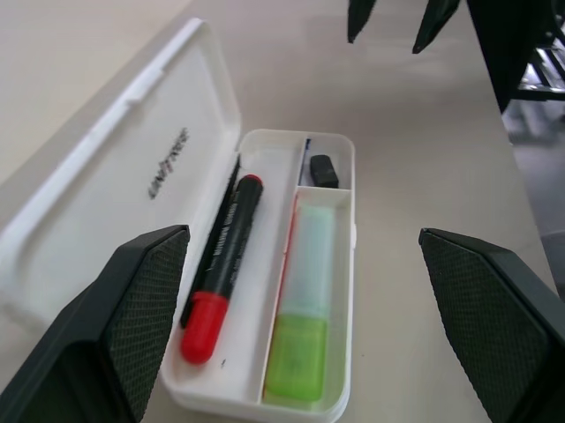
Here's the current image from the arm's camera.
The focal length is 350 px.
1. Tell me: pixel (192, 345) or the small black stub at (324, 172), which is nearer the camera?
pixel (192, 345)
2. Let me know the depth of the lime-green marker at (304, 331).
Roughly 5.9 inches.
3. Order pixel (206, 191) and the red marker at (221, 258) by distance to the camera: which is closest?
That would be the red marker at (221, 258).
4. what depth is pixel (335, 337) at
Roughly 6.1 inches from the viewpoint.
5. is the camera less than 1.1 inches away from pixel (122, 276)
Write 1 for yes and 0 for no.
0
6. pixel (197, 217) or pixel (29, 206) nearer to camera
Should be pixel (29, 206).
